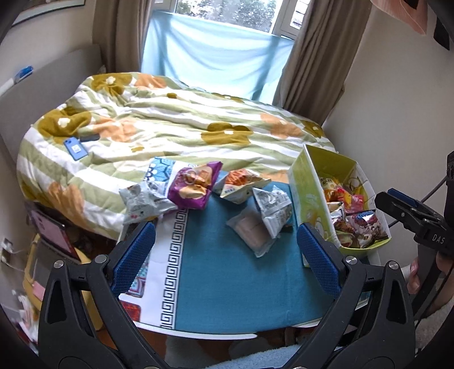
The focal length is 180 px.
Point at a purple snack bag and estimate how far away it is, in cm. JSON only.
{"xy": [189, 191], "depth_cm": 33.3}
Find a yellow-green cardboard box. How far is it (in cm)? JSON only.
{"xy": [306, 206], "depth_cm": 37.2}
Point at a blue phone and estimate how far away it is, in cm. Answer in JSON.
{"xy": [78, 148], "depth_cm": 57.3}
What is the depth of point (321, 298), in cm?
27.6
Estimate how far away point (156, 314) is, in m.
0.21
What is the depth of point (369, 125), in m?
0.86
